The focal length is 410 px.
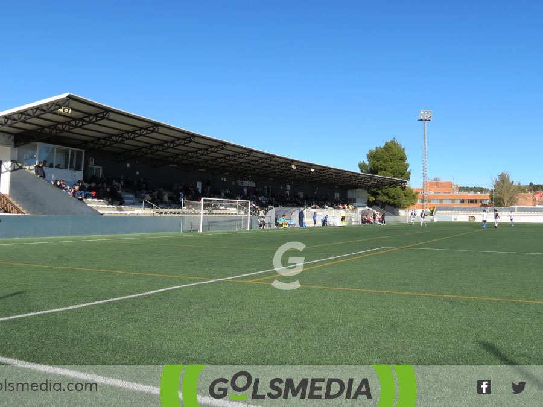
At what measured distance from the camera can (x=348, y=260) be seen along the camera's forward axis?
11.5 meters

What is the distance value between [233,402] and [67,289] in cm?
507

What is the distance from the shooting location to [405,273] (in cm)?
892

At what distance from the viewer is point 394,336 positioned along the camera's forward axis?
13.9ft

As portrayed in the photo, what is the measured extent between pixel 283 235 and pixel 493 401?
21.6 metres

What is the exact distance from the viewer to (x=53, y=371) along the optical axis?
338 centimetres

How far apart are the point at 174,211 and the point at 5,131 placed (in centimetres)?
1216

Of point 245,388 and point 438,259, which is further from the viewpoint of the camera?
point 438,259

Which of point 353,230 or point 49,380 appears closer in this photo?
point 49,380

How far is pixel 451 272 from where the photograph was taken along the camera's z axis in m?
9.06

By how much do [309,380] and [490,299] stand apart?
4.15m

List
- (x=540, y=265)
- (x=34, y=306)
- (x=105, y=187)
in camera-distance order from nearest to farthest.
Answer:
(x=34, y=306) → (x=540, y=265) → (x=105, y=187)

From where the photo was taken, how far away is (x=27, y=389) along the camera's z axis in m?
3.12

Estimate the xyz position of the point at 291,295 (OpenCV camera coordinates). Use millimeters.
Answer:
(323, 1440, 6476)

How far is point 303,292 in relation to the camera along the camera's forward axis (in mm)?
6686

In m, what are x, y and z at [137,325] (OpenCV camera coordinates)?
(-1.50, 1.37, 4.70)

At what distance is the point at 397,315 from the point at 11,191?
1206 inches

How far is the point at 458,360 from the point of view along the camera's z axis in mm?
3546

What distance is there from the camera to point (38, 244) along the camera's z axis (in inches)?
629

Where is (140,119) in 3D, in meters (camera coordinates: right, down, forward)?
(-8.34, -5.39, 26.76)

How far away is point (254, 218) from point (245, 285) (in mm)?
28265

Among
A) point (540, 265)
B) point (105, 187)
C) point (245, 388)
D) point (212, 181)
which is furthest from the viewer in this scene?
point (212, 181)

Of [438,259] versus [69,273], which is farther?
[438,259]
